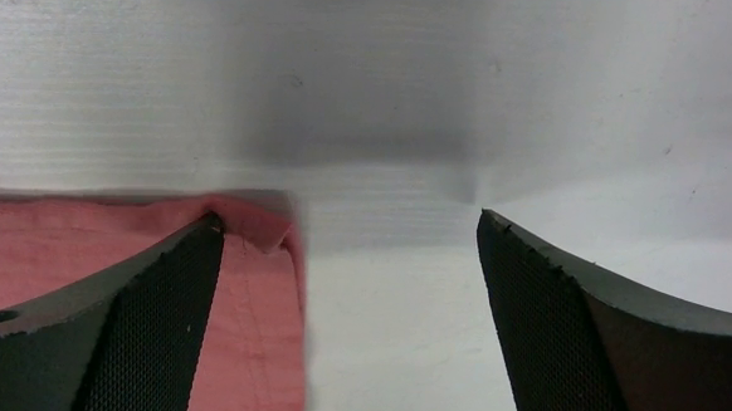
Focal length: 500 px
The cloth located at [8, 252] is positioned to the gripper's left.
